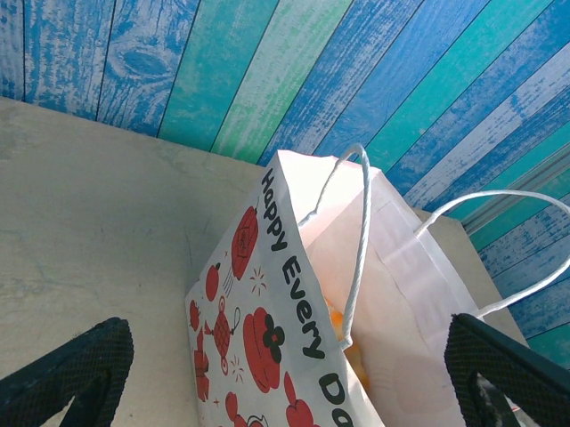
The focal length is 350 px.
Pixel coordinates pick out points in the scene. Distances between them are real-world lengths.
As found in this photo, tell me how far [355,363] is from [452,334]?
0.851 feet

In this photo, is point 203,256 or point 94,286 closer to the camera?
point 94,286

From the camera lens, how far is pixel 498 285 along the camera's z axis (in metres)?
0.89

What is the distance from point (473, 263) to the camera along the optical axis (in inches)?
33.09

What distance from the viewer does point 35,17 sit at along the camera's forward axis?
1.420 ft

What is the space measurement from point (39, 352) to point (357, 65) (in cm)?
56.4

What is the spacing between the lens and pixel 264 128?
627mm

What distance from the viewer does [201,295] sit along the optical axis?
0.38 meters

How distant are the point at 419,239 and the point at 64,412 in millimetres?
356

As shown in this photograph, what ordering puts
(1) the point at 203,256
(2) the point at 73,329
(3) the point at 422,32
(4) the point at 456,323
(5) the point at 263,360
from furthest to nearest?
(3) the point at 422,32 → (1) the point at 203,256 → (2) the point at 73,329 → (5) the point at 263,360 → (4) the point at 456,323

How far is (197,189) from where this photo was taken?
21.81 inches

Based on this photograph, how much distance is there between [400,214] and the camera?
30.9 centimetres

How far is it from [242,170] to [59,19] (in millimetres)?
334

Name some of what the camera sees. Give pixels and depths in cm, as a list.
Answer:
- bag (268, 329): 24.0 cm

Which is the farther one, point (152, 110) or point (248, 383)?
point (152, 110)

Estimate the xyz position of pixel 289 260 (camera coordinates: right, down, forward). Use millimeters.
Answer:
(2, 30, 226)

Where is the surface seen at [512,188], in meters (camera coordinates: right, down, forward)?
(0.577, -0.066, 0.880)

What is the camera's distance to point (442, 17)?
1.706ft
